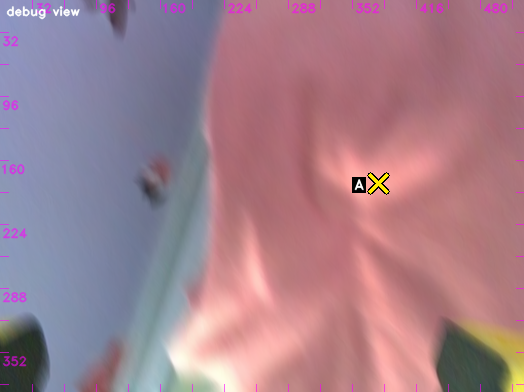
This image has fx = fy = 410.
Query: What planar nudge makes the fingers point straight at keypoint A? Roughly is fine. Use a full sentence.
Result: The lateral and vertical move bringing the gripper in line with keypoint A is 5 centimeters right and 1 centimeter up.
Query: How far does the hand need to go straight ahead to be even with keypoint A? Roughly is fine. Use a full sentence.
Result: Counting only the direction the gripper points, keypoint A is ahead of the jaw tips by 6 centimeters.
